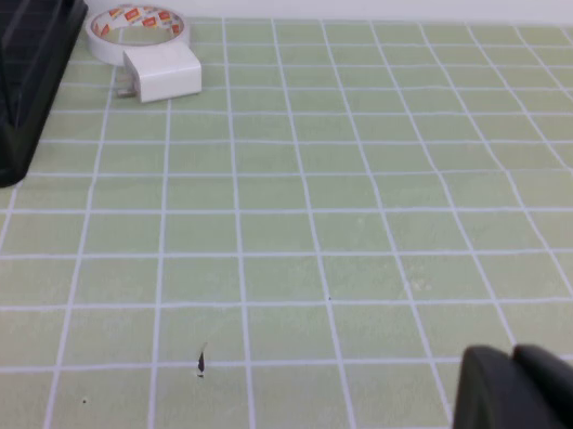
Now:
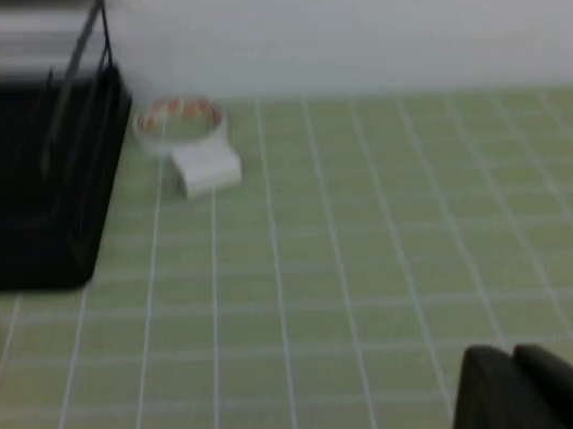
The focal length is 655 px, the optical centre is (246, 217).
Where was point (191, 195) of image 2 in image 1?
[145, 99]
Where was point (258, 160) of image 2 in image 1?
[219, 73]
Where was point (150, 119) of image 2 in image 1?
[105, 26]
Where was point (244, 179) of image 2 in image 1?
[204, 89]
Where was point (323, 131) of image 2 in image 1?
[291, 50]
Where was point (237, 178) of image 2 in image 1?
[196, 86]
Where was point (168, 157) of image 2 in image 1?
[121, 64]
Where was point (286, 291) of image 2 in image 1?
[243, 198]
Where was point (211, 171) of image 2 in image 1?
[167, 75]
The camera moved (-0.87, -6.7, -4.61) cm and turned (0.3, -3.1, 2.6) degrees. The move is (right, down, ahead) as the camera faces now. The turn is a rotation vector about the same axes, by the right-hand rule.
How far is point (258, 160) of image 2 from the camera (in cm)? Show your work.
Match in image 1: (219, 73)
Lens distortion: small
Without the rotation = (219, 73) rotated by (-0.3, 3.1, -2.6) degrees = (248, 77)
Parallax in y = 77 - 160 = -83 px
Pixels from centre = 77 - 217 = -140 px
Depth = (focal length * move down - pixels from centre * move ahead) / parallax = (655 * (-6.7) - (-140) * (-4.61)) / (-83) = (-4388.5 - 645.4) / (-83) = -5033.9 / (-83) = 60.6 cm
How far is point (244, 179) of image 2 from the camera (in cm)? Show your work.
Match in image 1: (204, 89)
Lens distortion: small
Without the rotation = (204, 89) rotated by (-0.3, 3.1, -2.6) degrees = (234, 94)
Parallax in y = 94 - 179 = -85 px
Pixels from centre = 94 - 217 = -123 px
Depth = (focal length * move down - pixels from centre * move ahead) / parallax = (655 * (-6.7) - (-123) * (-4.61)) / (-85) = (-4388.5 - 567.03) / (-85) = -4955.53 / (-85) = 58.3 cm
